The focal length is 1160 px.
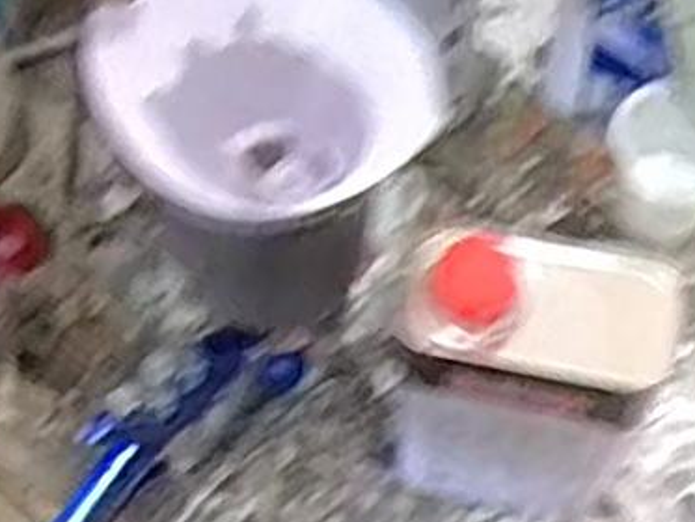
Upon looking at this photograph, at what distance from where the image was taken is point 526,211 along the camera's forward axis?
72.6 cm

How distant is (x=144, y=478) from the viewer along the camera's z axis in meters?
0.61

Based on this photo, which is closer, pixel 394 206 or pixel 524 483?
pixel 524 483

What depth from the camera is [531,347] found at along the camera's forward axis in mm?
490

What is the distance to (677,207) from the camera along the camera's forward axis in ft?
2.19

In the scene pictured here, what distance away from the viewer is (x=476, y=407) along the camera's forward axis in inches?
20.07

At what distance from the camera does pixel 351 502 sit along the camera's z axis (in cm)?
62.6

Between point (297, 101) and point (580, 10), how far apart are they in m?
0.26

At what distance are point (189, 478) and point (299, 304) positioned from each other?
17.6cm

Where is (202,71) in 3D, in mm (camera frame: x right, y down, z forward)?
(-58, -75, 481)

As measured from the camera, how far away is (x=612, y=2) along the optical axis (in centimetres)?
67.1

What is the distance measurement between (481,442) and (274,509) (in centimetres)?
14.8

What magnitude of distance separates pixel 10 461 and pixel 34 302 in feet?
0.31

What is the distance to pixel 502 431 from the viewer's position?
525 mm

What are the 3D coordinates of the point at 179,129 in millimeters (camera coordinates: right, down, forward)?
(-67, -52, 480)

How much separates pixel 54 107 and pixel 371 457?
0.25 metres

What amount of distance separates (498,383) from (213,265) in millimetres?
132

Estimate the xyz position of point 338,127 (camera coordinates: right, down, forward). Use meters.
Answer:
(-0.004, -0.055, 0.500)

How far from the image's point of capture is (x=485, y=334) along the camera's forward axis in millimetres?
485
